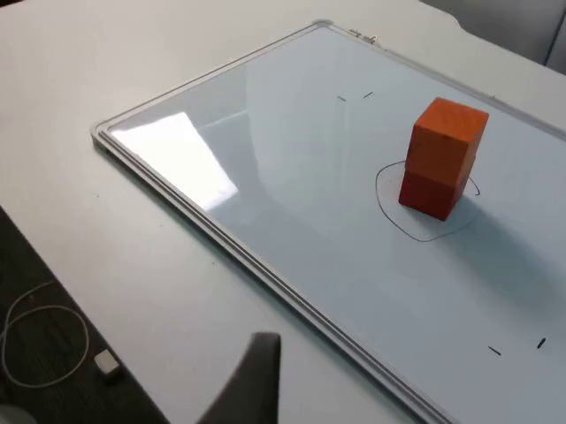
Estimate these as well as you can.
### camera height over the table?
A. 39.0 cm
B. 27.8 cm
A. 39.0 cm

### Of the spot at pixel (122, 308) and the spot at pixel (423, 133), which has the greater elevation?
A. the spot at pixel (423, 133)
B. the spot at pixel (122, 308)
A. the spot at pixel (423, 133)

